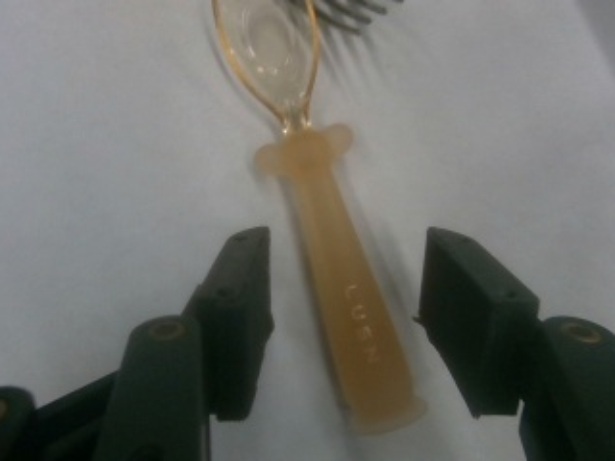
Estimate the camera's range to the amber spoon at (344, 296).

4.2 in

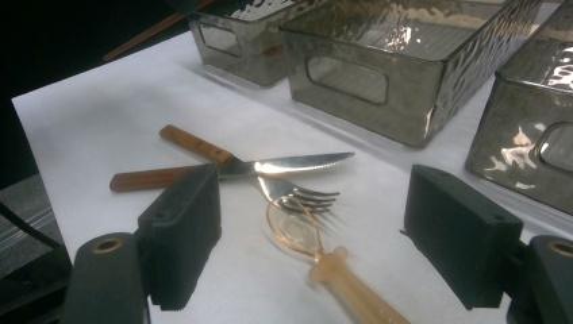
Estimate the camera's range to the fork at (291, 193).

8.7 in

